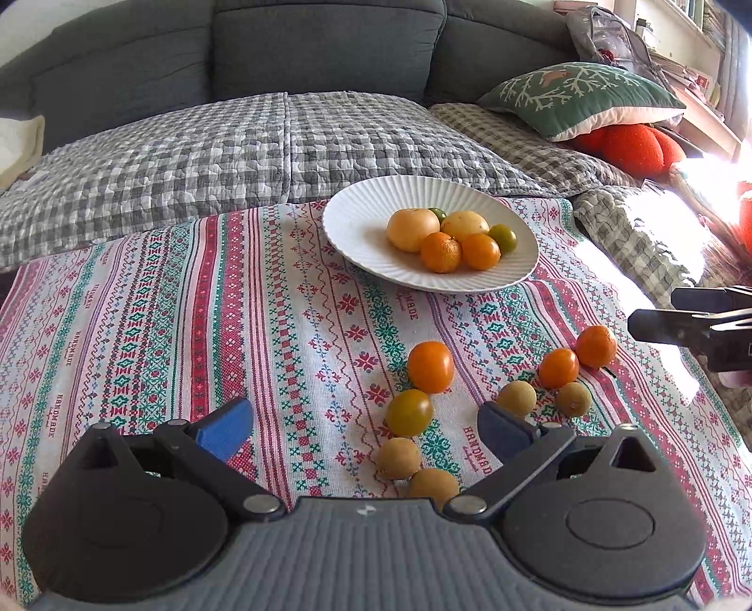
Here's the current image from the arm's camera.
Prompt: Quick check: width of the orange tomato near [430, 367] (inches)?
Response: Just about 1.3 inches.

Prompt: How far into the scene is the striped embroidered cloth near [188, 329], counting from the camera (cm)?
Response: It's about 25.8 centimeters away.

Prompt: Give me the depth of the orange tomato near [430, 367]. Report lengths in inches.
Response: About 9.1 inches.

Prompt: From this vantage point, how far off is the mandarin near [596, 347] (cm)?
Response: Close to 24.3 centimeters.

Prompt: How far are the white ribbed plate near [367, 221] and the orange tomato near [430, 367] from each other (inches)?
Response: I get 7.3 inches.

